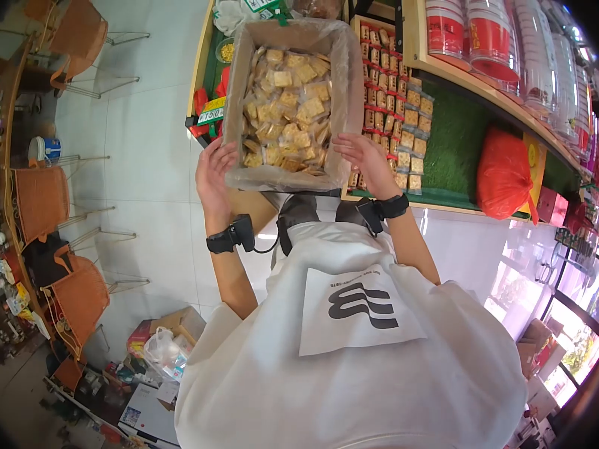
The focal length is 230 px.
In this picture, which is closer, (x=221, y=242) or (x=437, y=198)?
(x=221, y=242)

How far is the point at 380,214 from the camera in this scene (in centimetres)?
41.1

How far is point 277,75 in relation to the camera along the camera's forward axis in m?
0.589

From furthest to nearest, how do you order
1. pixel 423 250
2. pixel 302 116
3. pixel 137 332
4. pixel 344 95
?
pixel 137 332
pixel 302 116
pixel 344 95
pixel 423 250

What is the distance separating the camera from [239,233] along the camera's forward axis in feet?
1.387

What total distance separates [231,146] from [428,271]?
0.442 m

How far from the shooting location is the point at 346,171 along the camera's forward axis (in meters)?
0.563

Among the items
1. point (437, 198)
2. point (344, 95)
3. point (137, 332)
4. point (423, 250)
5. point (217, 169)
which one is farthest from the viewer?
point (137, 332)

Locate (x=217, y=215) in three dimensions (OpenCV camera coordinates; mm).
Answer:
(-141, -16, 383)

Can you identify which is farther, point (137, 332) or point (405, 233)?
point (137, 332)

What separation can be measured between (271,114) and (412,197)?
569 mm

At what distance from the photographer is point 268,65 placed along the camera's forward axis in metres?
0.580

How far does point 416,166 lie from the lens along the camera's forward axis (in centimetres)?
73.9

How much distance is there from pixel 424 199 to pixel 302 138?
500mm

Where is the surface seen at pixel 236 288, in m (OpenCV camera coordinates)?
(-0.119, 0.124, 0.417)

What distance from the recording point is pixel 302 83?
605 millimetres

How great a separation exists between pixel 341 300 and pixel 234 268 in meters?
0.215

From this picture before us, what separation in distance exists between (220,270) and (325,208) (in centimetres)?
100.4

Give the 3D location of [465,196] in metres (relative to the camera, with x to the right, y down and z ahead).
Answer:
(0.717, -0.117, 0.795)

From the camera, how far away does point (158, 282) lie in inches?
60.16

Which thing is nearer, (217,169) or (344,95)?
(217,169)

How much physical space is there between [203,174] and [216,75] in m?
0.579

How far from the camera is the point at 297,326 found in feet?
0.912
